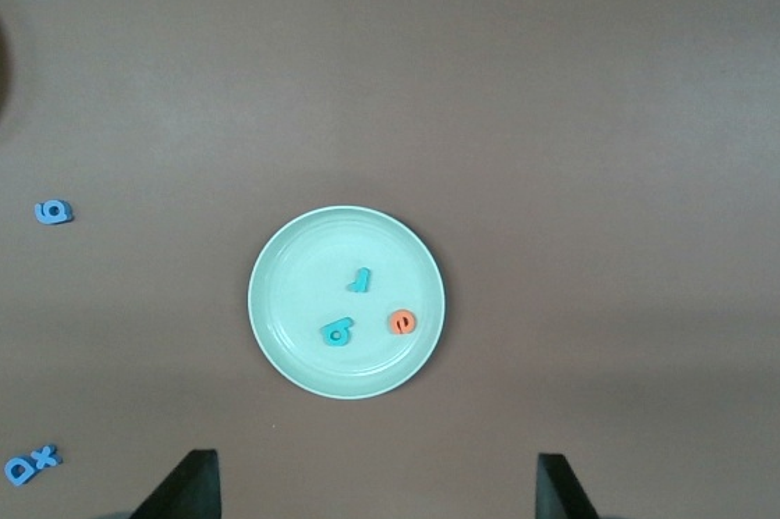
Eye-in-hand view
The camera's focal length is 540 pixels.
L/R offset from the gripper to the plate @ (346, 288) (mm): left 61
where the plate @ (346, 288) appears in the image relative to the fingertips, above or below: above
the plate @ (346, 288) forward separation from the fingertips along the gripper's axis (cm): 39.8
